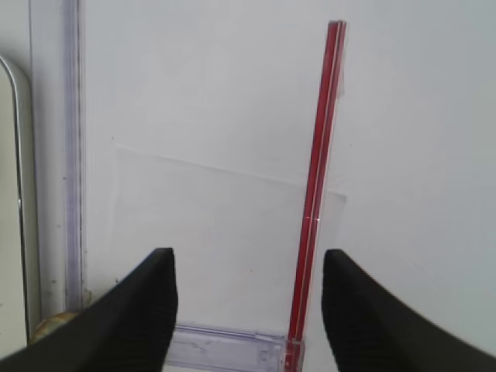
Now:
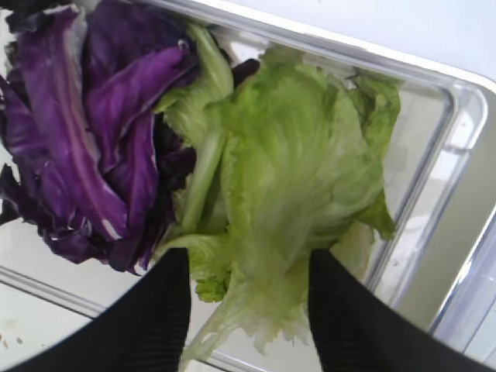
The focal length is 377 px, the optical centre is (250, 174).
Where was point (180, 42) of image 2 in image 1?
out of view
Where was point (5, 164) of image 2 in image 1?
out of view
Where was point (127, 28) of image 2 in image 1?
out of view
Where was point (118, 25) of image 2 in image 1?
out of view
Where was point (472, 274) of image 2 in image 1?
[68, 177]
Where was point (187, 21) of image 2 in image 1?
out of view
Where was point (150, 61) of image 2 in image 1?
out of view
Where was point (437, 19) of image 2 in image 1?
out of view
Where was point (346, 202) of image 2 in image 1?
out of view
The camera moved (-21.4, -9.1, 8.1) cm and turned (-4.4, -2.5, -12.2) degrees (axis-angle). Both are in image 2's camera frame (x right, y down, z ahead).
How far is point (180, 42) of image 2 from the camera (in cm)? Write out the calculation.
In image 1: out of view, so can't triangulate
Depth ≈ 14.6 cm
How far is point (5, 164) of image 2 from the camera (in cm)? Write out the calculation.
In image 1: out of view, so can't triangulate
Depth ≈ 19.6 cm
